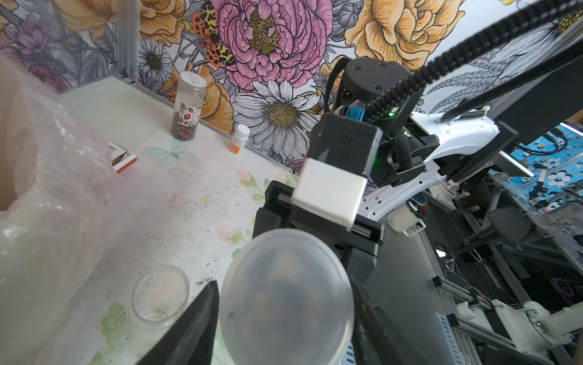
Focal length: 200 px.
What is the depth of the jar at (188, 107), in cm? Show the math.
Real size: about 17.3 cm
Opposite edges: (184, 140), (193, 72)
Size in pixels = sqrt((193 - 184)^2 + (140 - 72)^2) = 69 px
Distance from the camera = focal length * real size / size in pixels = 200 * 17.3 / 69 = 50.1 cm
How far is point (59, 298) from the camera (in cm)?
14.8
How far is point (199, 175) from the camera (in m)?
0.540
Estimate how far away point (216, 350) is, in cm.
8.0
